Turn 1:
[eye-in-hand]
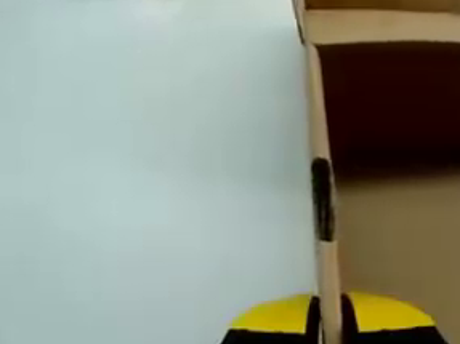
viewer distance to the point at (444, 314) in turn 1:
5.2 in
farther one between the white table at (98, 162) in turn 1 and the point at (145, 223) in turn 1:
the white table at (98, 162) in turn 1
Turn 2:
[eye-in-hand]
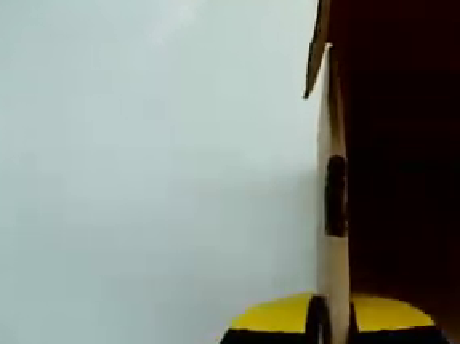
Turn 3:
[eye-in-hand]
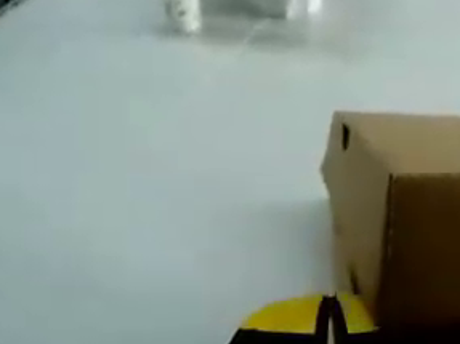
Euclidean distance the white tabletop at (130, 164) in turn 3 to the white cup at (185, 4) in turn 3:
11.9 in
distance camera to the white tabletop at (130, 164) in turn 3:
13.3 in
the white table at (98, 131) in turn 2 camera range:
10.2 in
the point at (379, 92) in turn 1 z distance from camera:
6.1 in
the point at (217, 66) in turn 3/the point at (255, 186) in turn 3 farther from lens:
the point at (217, 66) in turn 3
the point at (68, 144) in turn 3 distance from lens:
14.9 in
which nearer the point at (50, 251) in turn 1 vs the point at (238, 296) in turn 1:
the point at (238, 296) in turn 1
